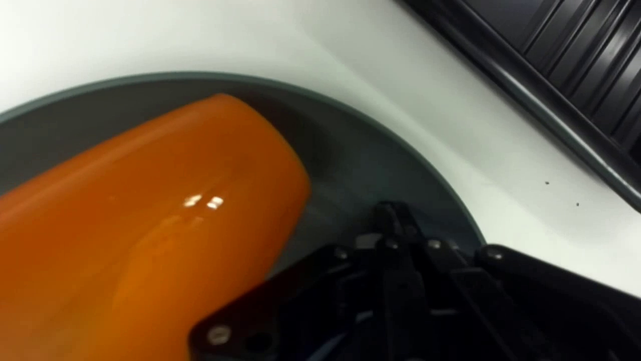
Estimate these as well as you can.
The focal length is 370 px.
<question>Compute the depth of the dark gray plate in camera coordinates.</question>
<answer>around 0.171 m</answer>
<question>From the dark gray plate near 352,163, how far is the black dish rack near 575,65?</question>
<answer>around 0.134 m</answer>
